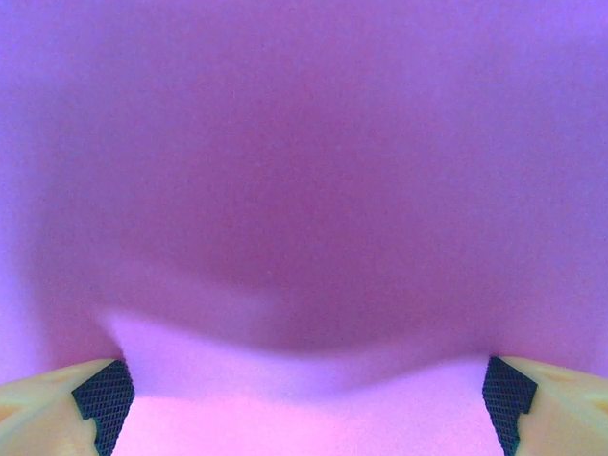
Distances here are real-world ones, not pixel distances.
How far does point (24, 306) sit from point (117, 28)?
0.210 ft

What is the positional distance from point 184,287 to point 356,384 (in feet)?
0.16

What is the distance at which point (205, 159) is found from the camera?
0.241 ft

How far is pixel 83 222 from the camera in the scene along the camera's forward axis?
78mm

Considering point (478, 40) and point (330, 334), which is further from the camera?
point (330, 334)

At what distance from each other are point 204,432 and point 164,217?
60mm

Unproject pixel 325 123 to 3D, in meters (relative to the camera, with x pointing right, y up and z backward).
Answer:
(0.004, 0.020, -0.071)

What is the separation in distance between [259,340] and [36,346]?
0.05 meters

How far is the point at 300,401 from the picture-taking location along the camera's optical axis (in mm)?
95

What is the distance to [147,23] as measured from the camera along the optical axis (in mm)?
65

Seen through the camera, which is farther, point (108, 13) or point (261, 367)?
point (261, 367)

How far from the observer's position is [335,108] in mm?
70

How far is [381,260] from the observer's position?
0.08m

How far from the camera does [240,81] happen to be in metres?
0.07

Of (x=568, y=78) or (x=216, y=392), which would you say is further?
(x=216, y=392)

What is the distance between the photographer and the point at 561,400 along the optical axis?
0.07 metres

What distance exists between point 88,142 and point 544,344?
0.11 m

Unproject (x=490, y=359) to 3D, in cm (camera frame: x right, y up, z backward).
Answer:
(4.5, -3.2, -9.0)

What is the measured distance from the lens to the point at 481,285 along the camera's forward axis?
8.3 centimetres

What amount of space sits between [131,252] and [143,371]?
0.104ft

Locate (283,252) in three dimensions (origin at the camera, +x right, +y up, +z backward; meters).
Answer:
(-0.004, -0.005, -0.080)
